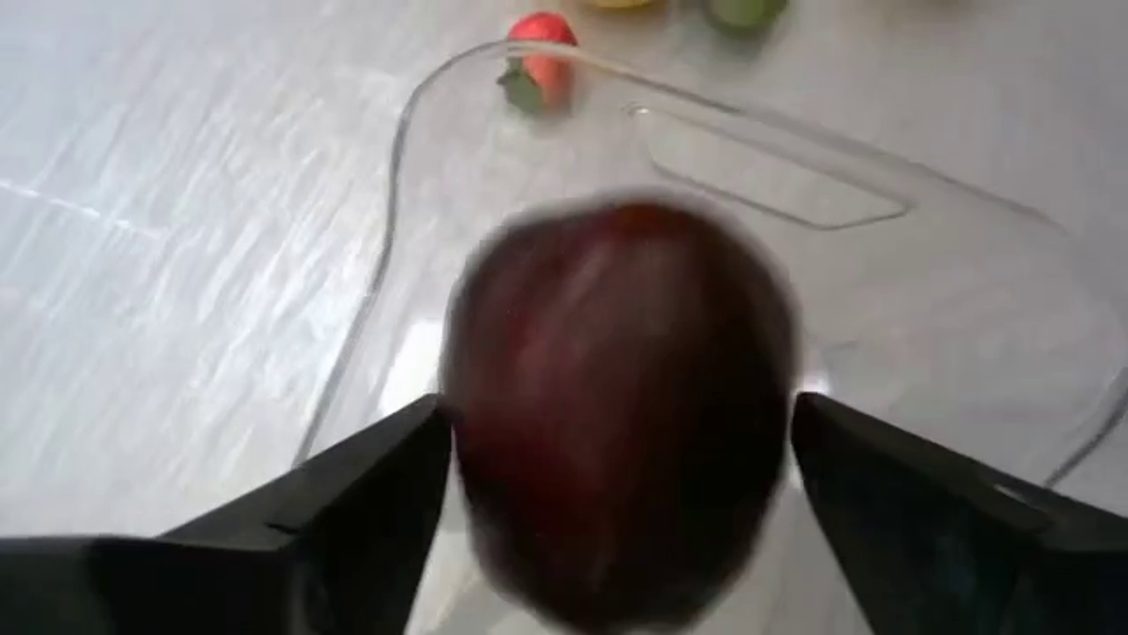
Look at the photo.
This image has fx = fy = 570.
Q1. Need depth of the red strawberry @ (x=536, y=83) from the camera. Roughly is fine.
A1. Somewhere near 24 cm.

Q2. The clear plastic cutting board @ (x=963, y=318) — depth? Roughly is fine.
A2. About 24 cm.

